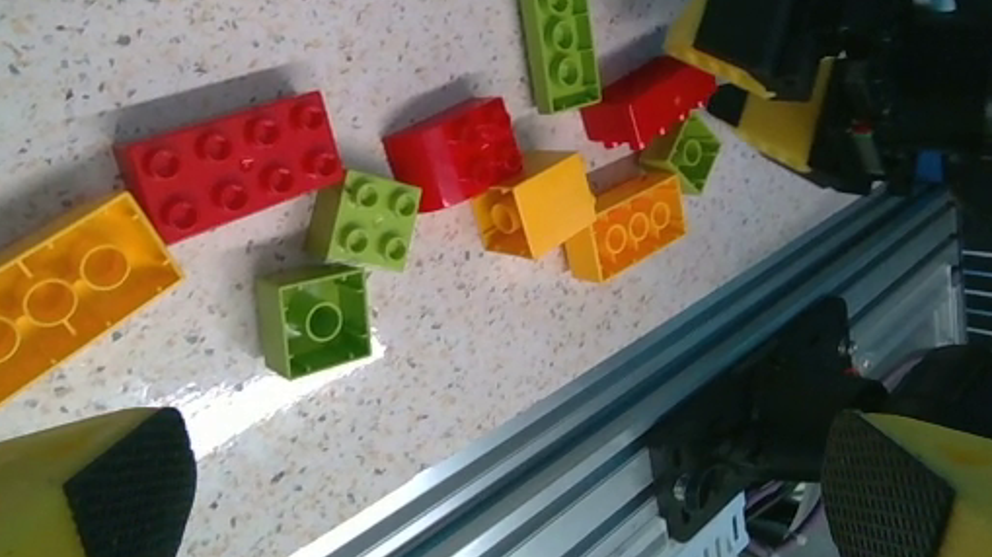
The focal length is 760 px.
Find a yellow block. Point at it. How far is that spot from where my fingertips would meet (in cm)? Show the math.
Where the fingertips would meet: pixel (507, 450), depth ≈ 9.3 cm
Yellow block: pixel (0, 324), depth ≈ 19.7 cm
Ahead = object depth - fingertip depth = 19.7 - 9.3 = 10.4 cm
Right of the fingertips ≈ -13.1 cm
Down from the fingertips ≈ 0.6 cm
Total distance = √(ahead² + right² + down²) = √(10.4² + (-13.1)² + 0.6²) = 16.7 cm
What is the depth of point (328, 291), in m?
0.258
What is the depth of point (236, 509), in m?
0.260
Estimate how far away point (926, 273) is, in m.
0.613
